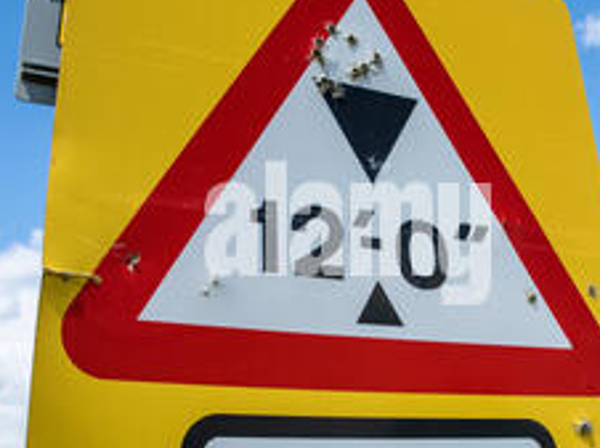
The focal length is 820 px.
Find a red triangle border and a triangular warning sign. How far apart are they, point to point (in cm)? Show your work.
Red triangle border: pixel (319, 353), depth: about 110.9 cm
Triangular warning sign: pixel (341, 229), depth: about 118.8 cm
Difference across the image: about 17.4 cm
Depth difference = 118.8 - 110.9 = 7.9 cm
Distance = sqrt(difference across the image^2 + depth difference^2) = sqrt(17.4^2 + 7.9^2) = 19.1 cm
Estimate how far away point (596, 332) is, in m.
1.344
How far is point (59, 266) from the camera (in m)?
1.010
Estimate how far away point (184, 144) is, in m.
1.122
